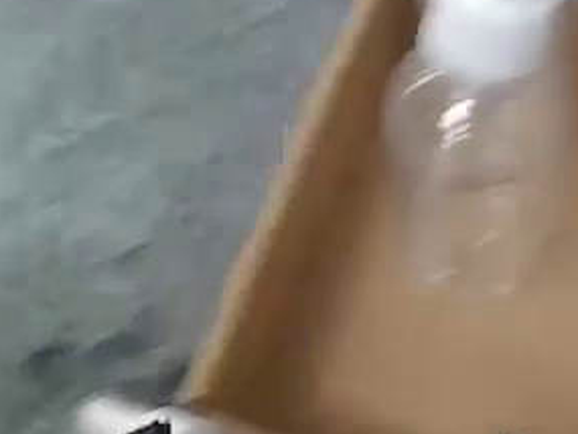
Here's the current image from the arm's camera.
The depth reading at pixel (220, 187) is 32.3 centimeters.
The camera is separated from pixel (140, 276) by 31.5 centimeters.
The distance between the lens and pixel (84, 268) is 32.0 centimeters.
